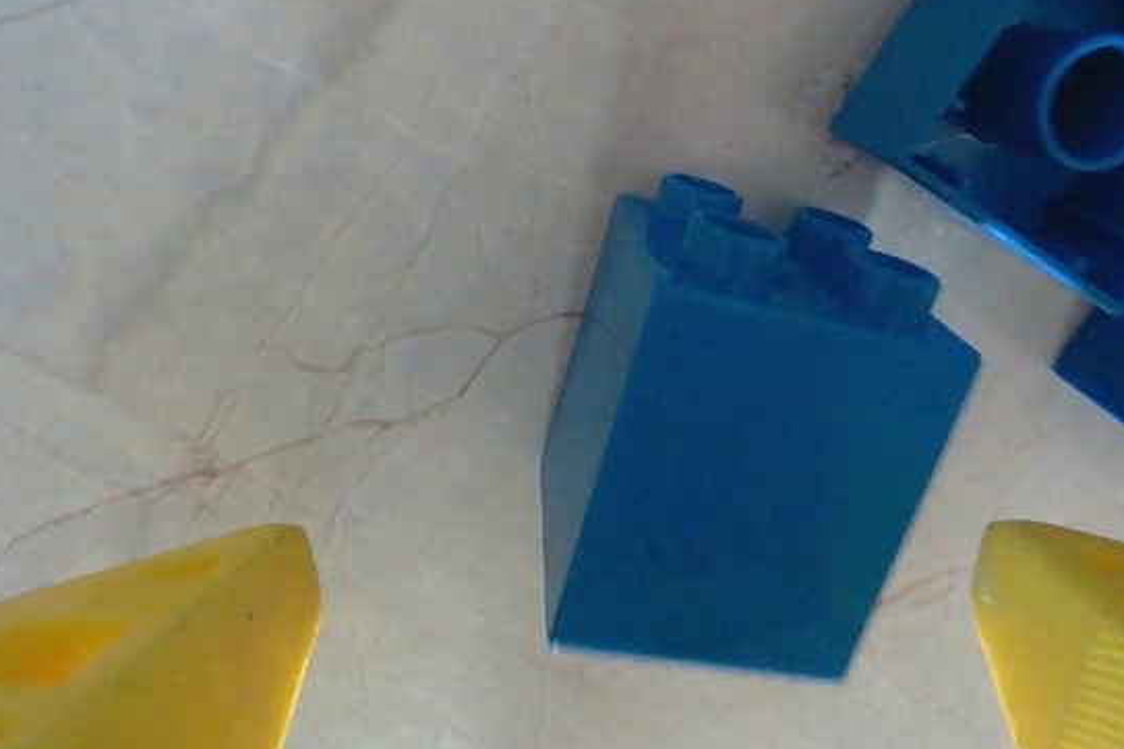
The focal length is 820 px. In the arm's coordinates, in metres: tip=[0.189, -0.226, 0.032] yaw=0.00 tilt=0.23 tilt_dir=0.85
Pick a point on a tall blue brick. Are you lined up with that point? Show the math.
Tall blue brick: pixel (754, 464)
Going straight down, the gripper lands at: (645, 566)
Error right in the picture ~ 0.008 m
Error up in the picture ~ 0.021 m
Picture right, in the arm's axes = (cos(yaw), sin(yaw)) = (cos(0.00), sin(0.00)) = (1.000, 0.000)
Picture up, in the arm's axes = (-sin(yaw), cos(yaw)) = (0.000, 1.000)
Move = error right * picture right + error up * picture up = 0.008 * (1.000, 0.000) + 0.021 * (0.000, 1.000) = (0.008, 0.021) m
New position = tip + move = (0.189, -0.226) + (0.008, 0.021) = (0.197, -0.205) m
Length of the move = sqrt(0.008**2 + 0.021**2) = 0.022 m
Lined up (within 0.02 m)? 0.022 >= 0.02, so no
